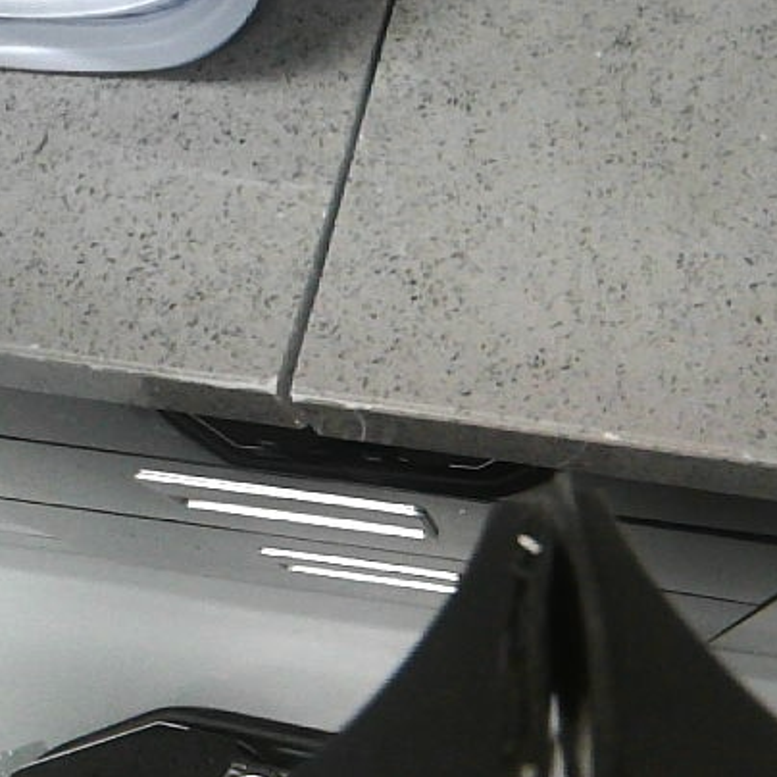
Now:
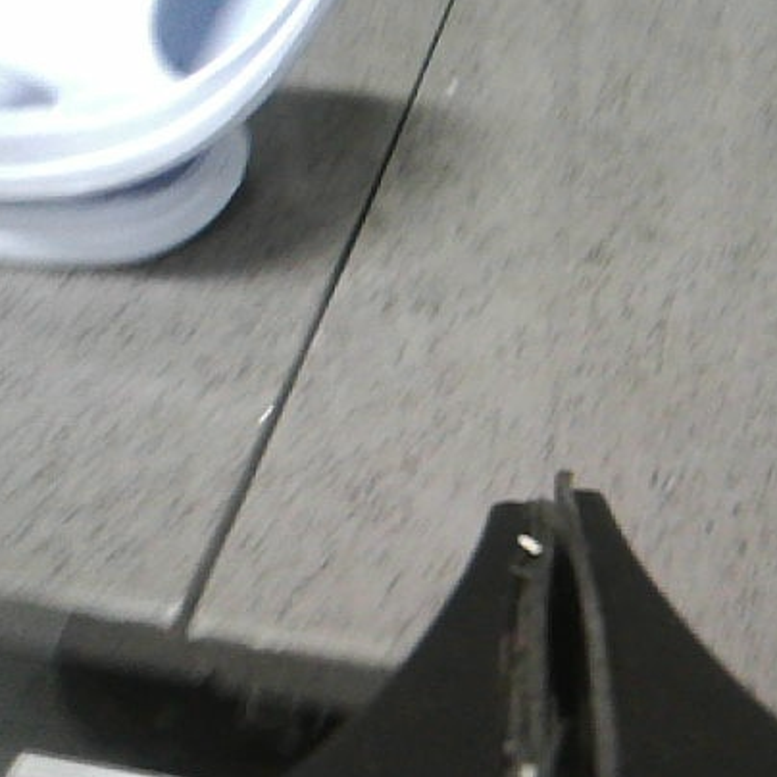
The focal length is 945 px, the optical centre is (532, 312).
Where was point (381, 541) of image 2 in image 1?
[439, 325]
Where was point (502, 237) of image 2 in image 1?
[531, 24]
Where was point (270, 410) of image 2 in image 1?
[328, 209]
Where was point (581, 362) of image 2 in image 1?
[612, 152]
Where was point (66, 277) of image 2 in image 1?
[117, 84]
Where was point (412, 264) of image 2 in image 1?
[445, 57]
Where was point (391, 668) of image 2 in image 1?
[456, 430]
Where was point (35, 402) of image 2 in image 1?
[114, 209]
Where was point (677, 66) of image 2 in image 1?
out of view
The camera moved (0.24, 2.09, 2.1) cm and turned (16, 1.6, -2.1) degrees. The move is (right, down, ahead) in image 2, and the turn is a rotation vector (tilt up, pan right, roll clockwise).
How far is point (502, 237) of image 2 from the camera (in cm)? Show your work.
Same point in image 1: (531, 24)
Lens distortion: small
Corrected for the turn = (531, 24) rotated by (-16, -1.6, 2.1) degrees = (510, 296)
Parallax in y = 296 - 237 = 59 px
Pixels from centre = 296 - 312 = -16 px
Depth = (focal length * move down - pixels from centre * move ahead) / parallax = (945 * 2.09 - (-16) * 2.1) / 59 = (1975.05 - (-33.6)) / 59 = 2008.65 / 59 = 34.0 cm
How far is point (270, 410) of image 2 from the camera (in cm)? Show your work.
Same point in image 1: (328, 209)
Lens distortion: small
Corrected for the turn = (328, 209) rotated by (-16, -1.6, 2.1) degrees = (297, 467)
Parallax in y = 467 - 410 = 57 px
Pixels from centre = 467 - 312 = 155 px
Depth = (focal length * move down - pixels from centre * move ahead) / parallax = (945 * 2.09 - 155 * 2.1) / 57 = (1975.05 - 325.5) / 57 = 1649.55 / 57 = 28.9 cm
